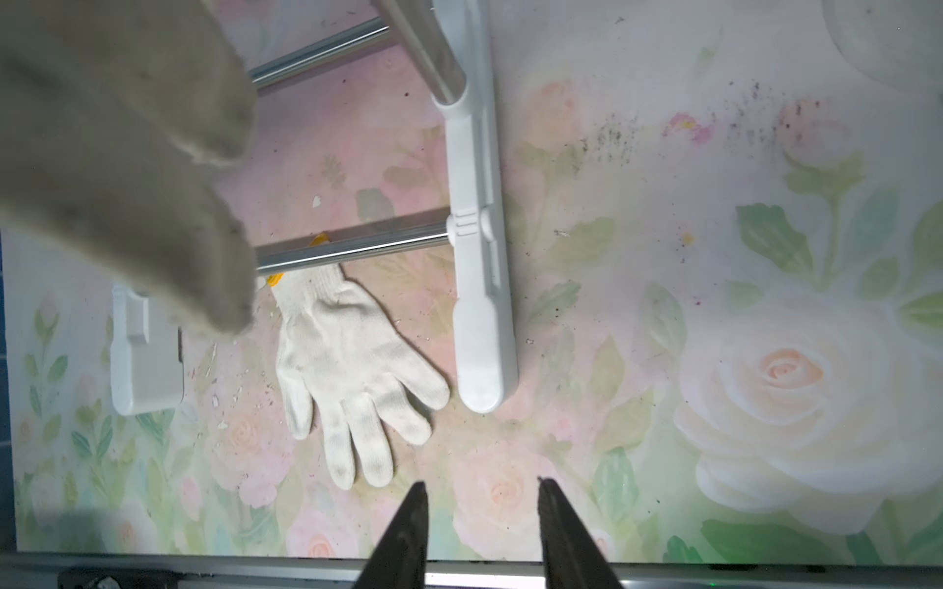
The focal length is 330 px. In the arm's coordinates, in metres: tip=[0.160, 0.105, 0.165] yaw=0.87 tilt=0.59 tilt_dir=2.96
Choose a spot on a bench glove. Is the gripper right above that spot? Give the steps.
Bench glove: pixel (351, 368)
Going straight down, the gripper lands at: (545, 388)
Offset right in the picture ≈ -0.161 m
Offset up in the picture ≈ 0.007 m
Picture right, in the arm's axes = (cos(yaw), sin(yaw)) = (cos(0.87), sin(0.87)) = (0.645, 0.764)
Picture up, in the arm's axes = (-sin(yaw), cos(yaw)) = (-0.764, 0.645)
Move = offset right × picture right + offset up × picture up = -0.161 × (0.645, 0.764) + 0.007 × (-0.764, 0.645) = (-0.109, -0.118) m
Target = tip + move = (0.160, 0.105) + (-0.109, -0.118) = (0.051, -0.013) m
Distance to move = √((-0.109)² + (-0.118)²) = 0.161 m
Lined up (within 0.02 m)? 0.161 ≥ 0.02, so no
